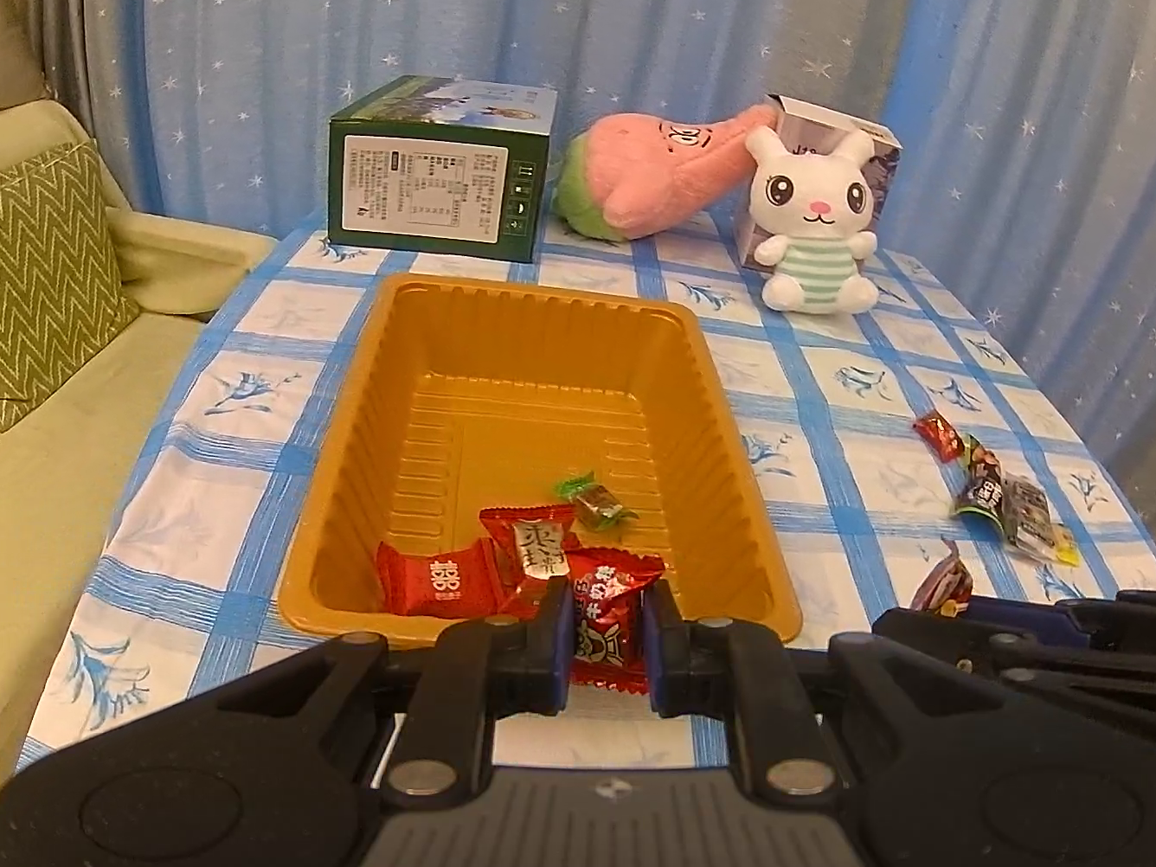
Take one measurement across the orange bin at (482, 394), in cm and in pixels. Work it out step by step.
Physical span ≈ 21.5 cm
Opposite edges: (317, 462), (745, 456)
Span in pixels = √((745 − 317)² + (462 − 456)²) = 428 px
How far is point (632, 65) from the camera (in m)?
0.788
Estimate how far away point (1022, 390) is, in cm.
60.2
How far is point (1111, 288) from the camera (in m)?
0.794
